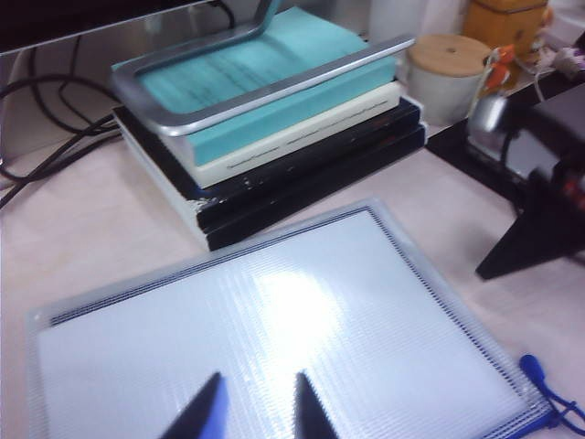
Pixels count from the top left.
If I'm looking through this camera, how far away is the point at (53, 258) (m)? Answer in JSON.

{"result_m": 0.389}

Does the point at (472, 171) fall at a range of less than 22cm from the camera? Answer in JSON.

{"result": false}

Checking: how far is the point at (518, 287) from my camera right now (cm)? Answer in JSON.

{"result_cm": 36.5}

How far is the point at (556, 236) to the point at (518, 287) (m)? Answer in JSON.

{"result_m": 0.091}

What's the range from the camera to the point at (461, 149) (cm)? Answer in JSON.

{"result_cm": 49.3}

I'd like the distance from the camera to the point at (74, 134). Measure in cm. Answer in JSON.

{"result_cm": 50.3}

